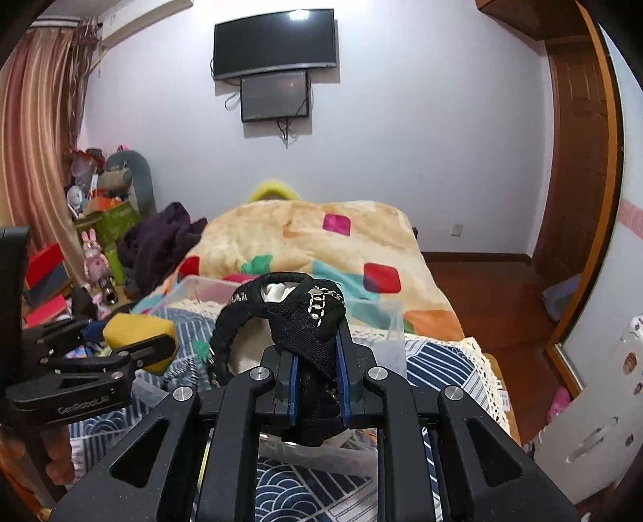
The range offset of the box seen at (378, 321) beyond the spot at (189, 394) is 19.1cm.
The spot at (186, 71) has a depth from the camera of 106.1cm.
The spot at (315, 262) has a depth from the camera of 53.8cm.
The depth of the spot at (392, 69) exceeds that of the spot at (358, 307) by 80.6cm.
